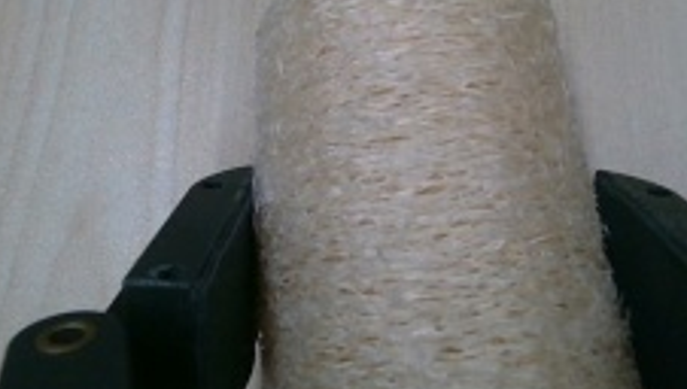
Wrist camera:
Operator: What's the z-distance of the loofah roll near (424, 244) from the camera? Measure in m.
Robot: 0.063 metres or so.
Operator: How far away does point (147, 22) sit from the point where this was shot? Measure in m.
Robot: The camera is 0.135 metres from point (147, 22).
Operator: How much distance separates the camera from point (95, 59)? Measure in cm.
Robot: Point (95, 59) sits about 13.3 centimetres away.
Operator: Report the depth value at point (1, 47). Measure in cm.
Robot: Point (1, 47) sits about 13.5 centimetres away.
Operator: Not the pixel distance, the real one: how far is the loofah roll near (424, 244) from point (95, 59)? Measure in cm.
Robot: I'd say 9.6 centimetres.
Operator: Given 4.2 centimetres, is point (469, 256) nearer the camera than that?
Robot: No.
